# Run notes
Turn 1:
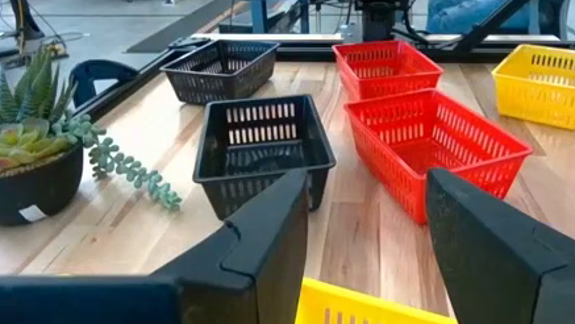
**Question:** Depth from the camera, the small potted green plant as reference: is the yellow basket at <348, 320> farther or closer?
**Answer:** closer

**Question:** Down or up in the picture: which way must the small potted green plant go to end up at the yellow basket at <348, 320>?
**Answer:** down

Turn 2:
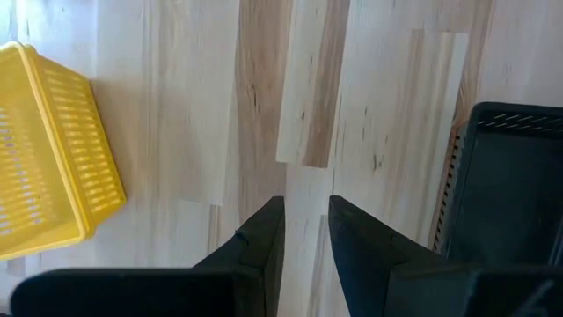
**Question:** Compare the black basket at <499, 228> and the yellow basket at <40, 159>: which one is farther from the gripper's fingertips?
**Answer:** yellow basket

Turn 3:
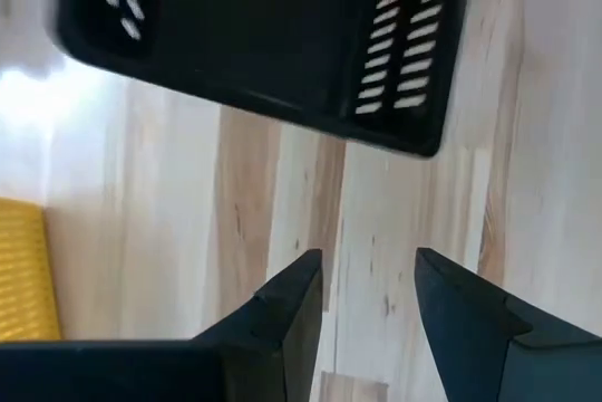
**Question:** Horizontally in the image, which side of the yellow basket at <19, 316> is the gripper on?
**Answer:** right

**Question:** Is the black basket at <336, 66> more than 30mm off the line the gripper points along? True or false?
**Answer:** True.

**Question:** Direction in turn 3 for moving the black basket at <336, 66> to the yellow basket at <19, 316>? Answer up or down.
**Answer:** down

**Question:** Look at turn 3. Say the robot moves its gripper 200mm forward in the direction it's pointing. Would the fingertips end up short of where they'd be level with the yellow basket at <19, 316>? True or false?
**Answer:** False.

